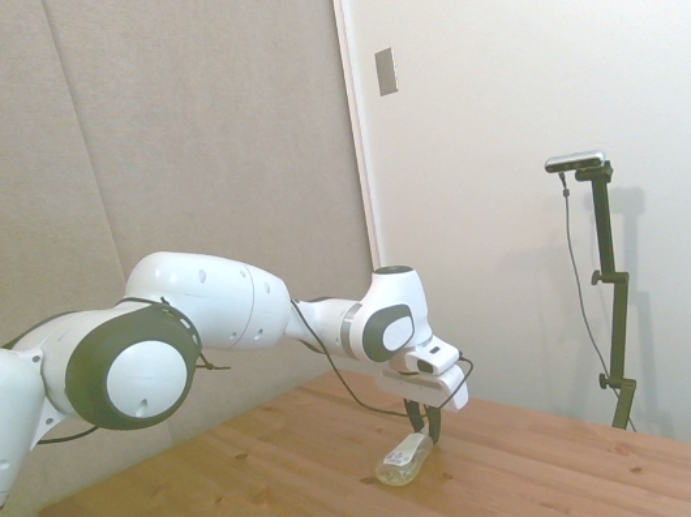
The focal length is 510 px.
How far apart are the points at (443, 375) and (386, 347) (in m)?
0.127
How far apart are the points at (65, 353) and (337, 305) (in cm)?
42.5
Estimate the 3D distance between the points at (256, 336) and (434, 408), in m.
0.420
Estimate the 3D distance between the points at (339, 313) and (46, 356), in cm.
40.9
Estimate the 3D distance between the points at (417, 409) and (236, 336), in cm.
45.5
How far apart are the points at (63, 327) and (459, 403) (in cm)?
57.7
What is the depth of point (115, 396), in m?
0.428
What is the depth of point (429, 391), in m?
0.893
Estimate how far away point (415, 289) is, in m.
0.837
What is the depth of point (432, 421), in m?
0.935
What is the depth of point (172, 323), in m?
0.487
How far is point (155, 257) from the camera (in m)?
0.534
